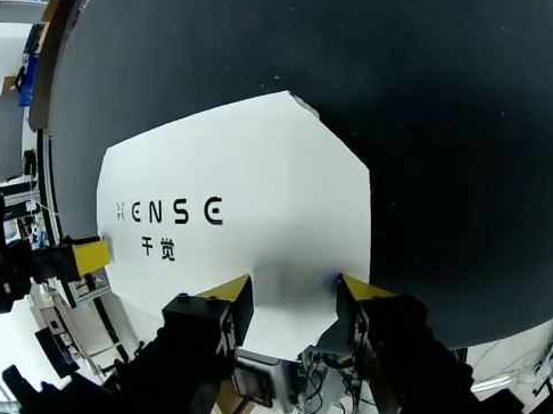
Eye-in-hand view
**please estimate depth for the point at (427, 142)**
Looks like 0.114 meters.

**Determine whether the point at (272, 283) is positioned farther from the camera than the point at (104, 236).**
No

**How far away does the point at (332, 40) sit from the point where this was shot?**
That's 0.125 meters.

**Of the two, the point at (129, 298) and the point at (446, 51), which one is farther back?**
The point at (129, 298) is farther.

**Along the viewing direction, how far away is the point at (189, 9)?**
Around 0.169 meters.

**Distance from the point at (129, 298) to the point at (104, 236)?**
It comes to 0.068 meters.

**Give the 3D distance separating the point at (272, 283) and the point at (189, 9).**
I'd say 0.257 meters.

